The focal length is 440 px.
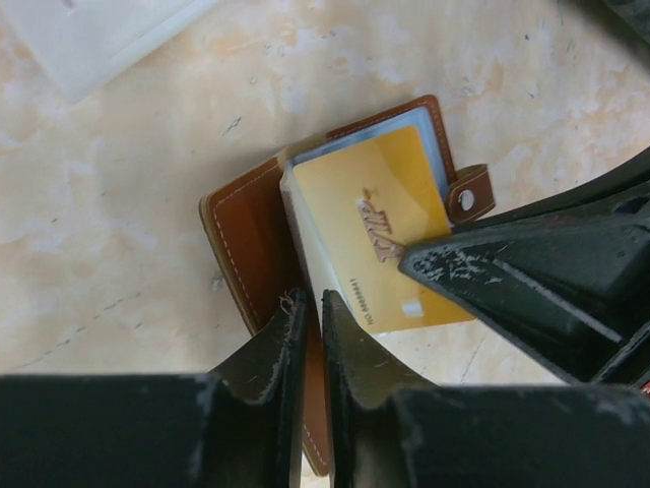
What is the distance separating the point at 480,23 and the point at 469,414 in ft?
0.87

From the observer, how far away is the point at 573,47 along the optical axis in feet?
0.96

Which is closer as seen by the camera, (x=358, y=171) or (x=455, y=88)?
(x=358, y=171)

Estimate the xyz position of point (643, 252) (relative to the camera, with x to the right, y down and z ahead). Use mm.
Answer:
(102, 3, 142)

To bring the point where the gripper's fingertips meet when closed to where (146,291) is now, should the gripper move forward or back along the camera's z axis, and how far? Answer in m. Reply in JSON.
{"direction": "forward", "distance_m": 0.019}

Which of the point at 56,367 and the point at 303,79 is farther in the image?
the point at 303,79

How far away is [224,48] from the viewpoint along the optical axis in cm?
17.5

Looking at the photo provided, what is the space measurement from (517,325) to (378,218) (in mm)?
66

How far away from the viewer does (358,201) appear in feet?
0.56

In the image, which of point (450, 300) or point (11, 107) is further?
point (450, 300)

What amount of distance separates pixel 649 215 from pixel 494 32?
6.65 inches

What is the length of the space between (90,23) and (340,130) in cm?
11.3

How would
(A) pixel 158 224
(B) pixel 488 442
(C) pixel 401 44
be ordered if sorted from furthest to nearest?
1. (C) pixel 401 44
2. (A) pixel 158 224
3. (B) pixel 488 442

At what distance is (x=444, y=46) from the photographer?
235 millimetres

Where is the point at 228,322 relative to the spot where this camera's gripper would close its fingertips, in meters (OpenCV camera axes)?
(-0.038, 0.014, 0.038)

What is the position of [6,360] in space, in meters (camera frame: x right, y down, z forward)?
(-0.110, 0.040, 0.147)

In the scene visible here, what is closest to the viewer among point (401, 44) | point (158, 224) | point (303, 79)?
point (158, 224)

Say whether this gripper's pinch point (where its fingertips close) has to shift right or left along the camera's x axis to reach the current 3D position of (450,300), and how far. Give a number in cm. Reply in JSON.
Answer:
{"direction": "right", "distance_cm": 5.3}

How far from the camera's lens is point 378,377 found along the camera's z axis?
7.8 centimetres

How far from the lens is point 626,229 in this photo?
0.14 m

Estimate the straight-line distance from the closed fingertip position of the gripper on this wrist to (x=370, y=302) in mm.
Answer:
45

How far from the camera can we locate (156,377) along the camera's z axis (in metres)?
0.03

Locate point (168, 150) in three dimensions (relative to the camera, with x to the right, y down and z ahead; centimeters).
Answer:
(-6.1, -3.6, 16.7)

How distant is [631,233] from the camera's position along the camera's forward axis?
0.459ft

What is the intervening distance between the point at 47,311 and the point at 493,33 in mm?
263

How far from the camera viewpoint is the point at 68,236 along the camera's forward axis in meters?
0.15
